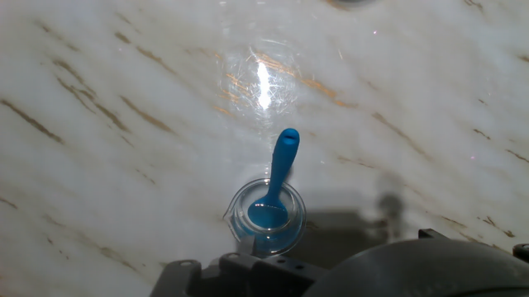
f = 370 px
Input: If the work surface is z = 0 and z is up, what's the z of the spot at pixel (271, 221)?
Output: 24 millimetres
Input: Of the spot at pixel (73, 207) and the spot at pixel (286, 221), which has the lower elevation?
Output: The spot at pixel (73, 207)
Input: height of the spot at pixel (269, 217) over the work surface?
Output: 24 millimetres
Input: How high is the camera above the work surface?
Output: 423 millimetres
